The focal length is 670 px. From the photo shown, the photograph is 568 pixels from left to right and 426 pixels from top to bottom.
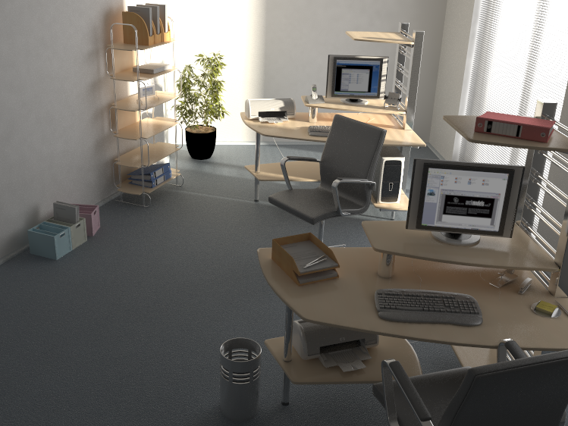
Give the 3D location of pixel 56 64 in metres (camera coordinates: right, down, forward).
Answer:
(-1.73, -1.13, 5.05)

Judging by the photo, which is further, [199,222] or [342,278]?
[199,222]

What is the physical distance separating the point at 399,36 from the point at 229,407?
3691 millimetres

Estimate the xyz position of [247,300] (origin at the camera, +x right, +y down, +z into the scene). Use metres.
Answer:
(-0.25, 0.59, 4.53)

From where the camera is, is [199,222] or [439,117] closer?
[199,222]

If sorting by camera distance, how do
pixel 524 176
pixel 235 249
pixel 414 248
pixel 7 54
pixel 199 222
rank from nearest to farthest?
pixel 414 248
pixel 524 176
pixel 7 54
pixel 235 249
pixel 199 222

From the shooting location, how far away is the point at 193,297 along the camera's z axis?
4.53m

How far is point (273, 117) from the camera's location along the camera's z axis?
19.7ft

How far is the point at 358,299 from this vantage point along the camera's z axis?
3.17 m

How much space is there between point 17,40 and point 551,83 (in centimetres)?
395

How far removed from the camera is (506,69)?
5974mm

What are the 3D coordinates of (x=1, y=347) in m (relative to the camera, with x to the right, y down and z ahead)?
(-1.67, 0.79, 3.92)

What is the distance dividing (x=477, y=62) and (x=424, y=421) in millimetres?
4900

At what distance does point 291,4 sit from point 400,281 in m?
4.58

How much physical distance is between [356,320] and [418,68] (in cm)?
320

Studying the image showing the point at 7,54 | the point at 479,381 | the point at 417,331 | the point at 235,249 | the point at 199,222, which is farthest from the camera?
the point at 199,222

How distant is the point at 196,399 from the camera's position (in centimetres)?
357

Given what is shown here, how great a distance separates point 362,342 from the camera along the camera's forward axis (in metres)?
3.57

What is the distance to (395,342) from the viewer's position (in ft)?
12.0

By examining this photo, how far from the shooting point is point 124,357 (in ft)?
12.8

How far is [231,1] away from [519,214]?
4.47m

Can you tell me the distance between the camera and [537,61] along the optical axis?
538cm

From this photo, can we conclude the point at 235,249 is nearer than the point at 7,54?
No
